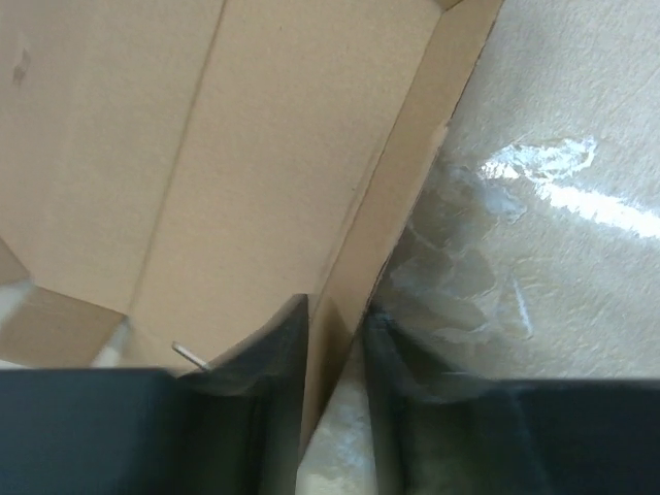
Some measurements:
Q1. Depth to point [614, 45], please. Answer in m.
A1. 0.13m, roughly.

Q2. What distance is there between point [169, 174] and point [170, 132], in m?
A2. About 0.02m apart.

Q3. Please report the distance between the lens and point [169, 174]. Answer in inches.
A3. Somewhere near 8in.

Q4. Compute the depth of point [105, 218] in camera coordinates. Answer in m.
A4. I'd estimate 0.21m.

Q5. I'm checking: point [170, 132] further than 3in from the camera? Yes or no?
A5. Yes

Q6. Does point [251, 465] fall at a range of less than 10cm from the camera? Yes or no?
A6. Yes

